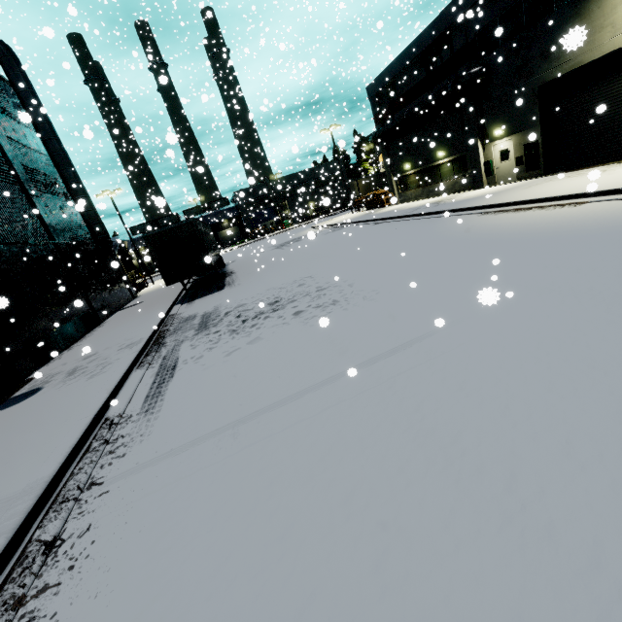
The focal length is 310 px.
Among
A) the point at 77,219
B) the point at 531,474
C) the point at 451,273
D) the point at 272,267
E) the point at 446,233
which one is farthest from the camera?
the point at 77,219

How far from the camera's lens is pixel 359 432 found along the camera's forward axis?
374cm

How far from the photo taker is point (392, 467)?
3150 millimetres

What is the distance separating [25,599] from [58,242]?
1895 centimetres

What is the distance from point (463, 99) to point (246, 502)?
16886 mm

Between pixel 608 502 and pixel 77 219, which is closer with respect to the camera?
pixel 608 502

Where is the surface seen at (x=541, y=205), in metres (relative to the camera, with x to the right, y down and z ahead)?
(8.60, -3.93, 11.59)

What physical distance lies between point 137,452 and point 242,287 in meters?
11.7

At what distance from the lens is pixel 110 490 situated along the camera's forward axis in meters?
4.23

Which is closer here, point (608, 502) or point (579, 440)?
point (608, 502)

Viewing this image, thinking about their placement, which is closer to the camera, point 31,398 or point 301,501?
point 301,501

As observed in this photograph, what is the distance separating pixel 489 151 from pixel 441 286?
18350 mm

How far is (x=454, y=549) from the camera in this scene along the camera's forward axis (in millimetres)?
2336

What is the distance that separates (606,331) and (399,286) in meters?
4.64

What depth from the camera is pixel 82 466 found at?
4875mm

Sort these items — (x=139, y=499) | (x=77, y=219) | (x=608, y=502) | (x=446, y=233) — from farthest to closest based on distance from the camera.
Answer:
1. (x=77, y=219)
2. (x=446, y=233)
3. (x=139, y=499)
4. (x=608, y=502)

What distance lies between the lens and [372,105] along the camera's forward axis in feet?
96.5

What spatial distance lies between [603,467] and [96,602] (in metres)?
4.53

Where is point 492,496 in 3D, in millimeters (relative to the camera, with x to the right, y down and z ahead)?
(1514, 1546, 2598)

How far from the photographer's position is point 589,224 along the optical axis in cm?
823

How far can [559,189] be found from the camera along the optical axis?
40.8 ft

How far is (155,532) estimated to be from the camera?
334cm

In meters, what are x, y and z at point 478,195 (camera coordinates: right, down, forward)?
(9.70, -6.67, 18.00)
